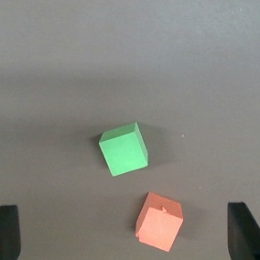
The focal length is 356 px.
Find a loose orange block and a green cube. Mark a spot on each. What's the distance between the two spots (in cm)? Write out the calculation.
Loose orange block: at (158, 223), depth ≈ 56.7 cm
Green cube: at (123, 148), depth ≈ 55.2 cm
Difference in the image plane ≈ 13.5 cm
Depth difference = 56.7 − 55.2 = 1.5 cm
Total distance = √(difference in the image plane² + depth difference²) = √(13.5² + 1.5²) = 13.6 cm
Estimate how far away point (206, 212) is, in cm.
62.8
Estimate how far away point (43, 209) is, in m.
0.627
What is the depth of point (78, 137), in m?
0.611
